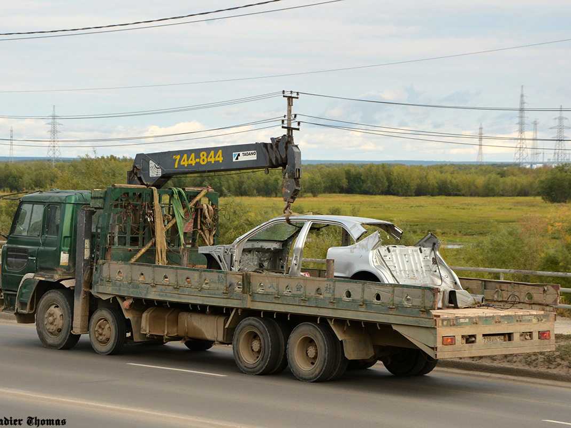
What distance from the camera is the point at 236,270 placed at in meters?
11.3

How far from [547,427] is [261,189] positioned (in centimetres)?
6903

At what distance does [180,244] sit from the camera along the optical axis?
13.5 meters

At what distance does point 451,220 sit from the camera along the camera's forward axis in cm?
7914

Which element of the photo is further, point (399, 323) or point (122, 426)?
point (399, 323)

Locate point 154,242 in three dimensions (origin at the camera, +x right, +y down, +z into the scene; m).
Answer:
(-2.36, 0.52, 13.05)

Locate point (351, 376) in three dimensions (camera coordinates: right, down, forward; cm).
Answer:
(97, 240, 1066)

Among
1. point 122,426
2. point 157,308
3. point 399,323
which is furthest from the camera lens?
point 157,308

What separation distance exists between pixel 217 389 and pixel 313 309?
1.64 meters

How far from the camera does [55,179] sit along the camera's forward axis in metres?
60.0

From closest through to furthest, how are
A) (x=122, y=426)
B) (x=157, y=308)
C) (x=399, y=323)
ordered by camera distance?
(x=122, y=426)
(x=399, y=323)
(x=157, y=308)

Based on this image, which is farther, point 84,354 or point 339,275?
point 84,354

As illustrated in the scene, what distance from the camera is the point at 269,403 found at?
8319 mm

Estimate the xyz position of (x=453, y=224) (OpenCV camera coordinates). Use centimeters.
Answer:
(1726, 107, 7438)

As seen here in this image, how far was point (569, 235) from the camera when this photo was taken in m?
30.3

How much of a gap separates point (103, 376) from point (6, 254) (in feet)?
15.4

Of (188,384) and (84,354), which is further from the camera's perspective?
(84,354)

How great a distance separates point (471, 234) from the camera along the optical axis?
66.9m

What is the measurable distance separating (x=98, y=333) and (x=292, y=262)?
3995mm

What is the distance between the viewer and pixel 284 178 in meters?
11.1

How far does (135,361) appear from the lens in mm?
11537

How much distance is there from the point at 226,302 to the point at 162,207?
10.9 feet

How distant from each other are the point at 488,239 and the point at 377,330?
87.8 feet
